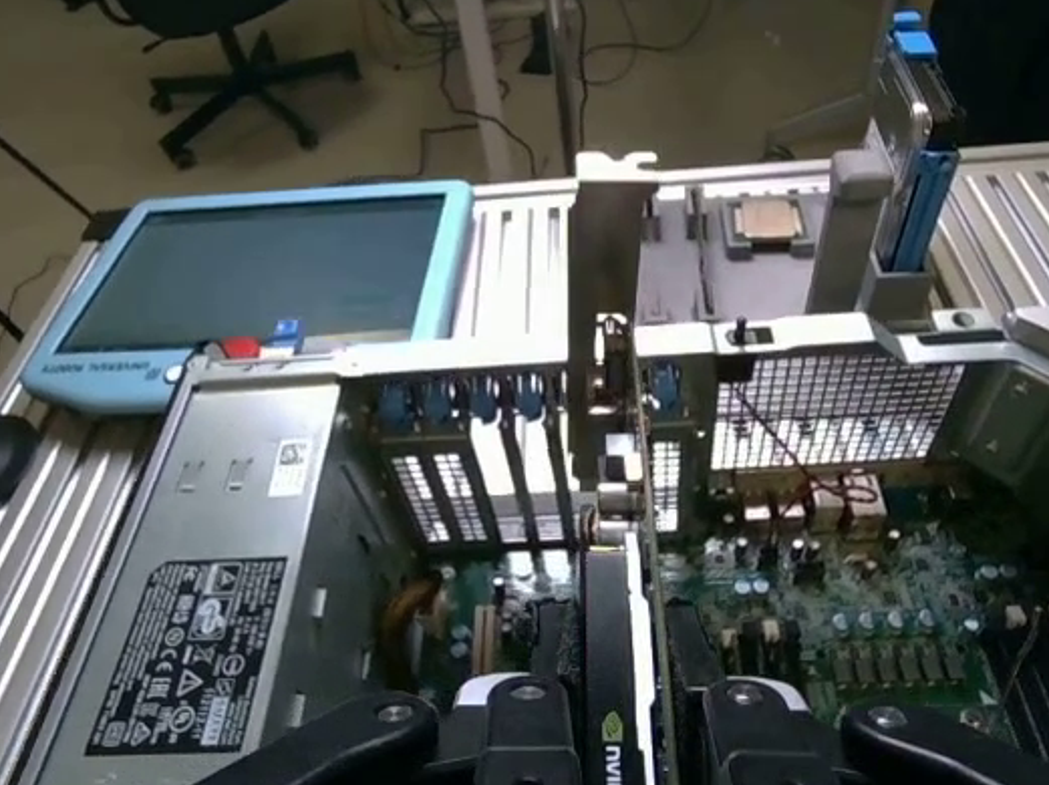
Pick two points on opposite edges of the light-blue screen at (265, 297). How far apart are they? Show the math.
Real size ≈ 30.7 cm
Opposite edges: (54, 312), (456, 284)
Size in pixels = √((456 − 54)² + (312 − 284)²) = 403 px
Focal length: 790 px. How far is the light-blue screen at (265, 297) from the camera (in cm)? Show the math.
Depth = focal length × real size / size in pixels = 790 × 30.7 / 403 = 60.2 cm
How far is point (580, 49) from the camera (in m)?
2.571
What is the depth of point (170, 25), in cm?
200.5
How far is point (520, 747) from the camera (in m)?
0.093
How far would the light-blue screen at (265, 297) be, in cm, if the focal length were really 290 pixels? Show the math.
Depth = focal length × real size / size in pixels = 290 × 30.7 / 403 = 22.1 cm
